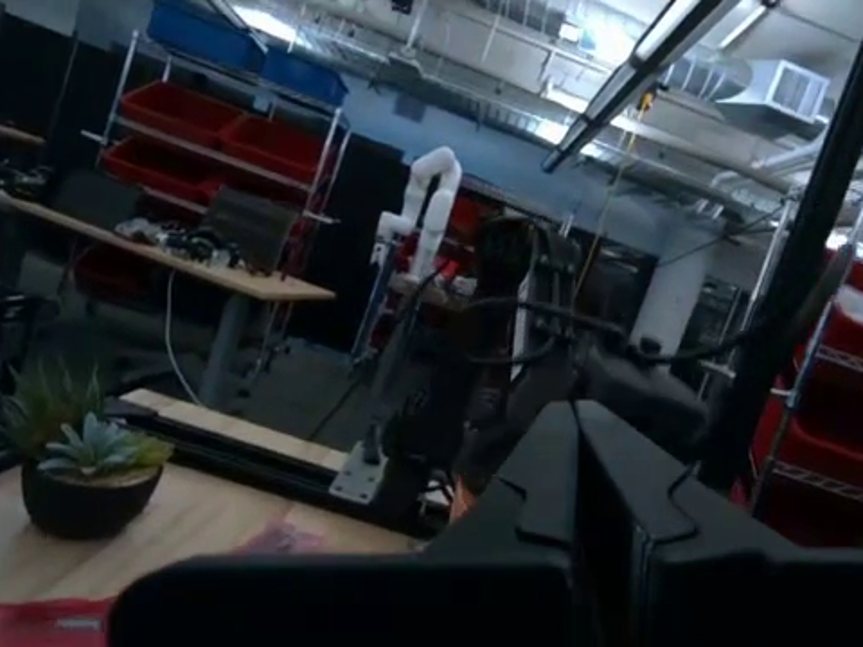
the plant @ (x=101, y=450) grasp width - 47 mm
deeper object, the red packet @ (x=58, y=622) vs the plant @ (x=101, y=450) - the plant
